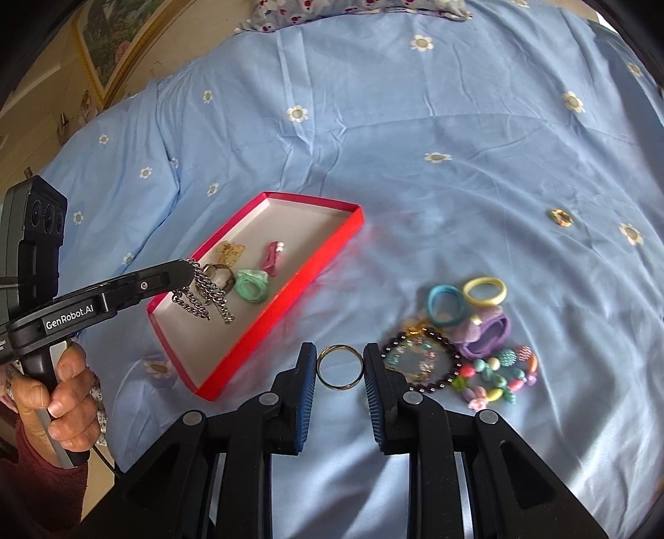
Input: How far from the camera would you say the sheet at (x=374, y=125) is, in centimeters?
Output: ~43.9 cm
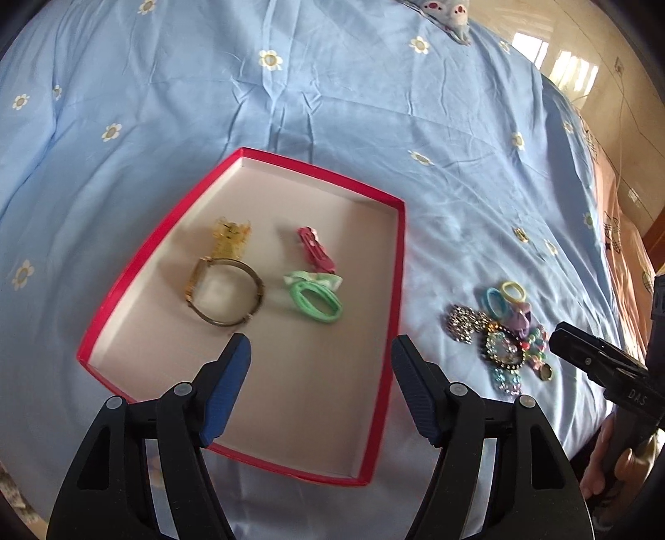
Input: How far from the camera would you say the bow at (x=316, y=297) is, in centimeters?
Output: ~20.8 cm
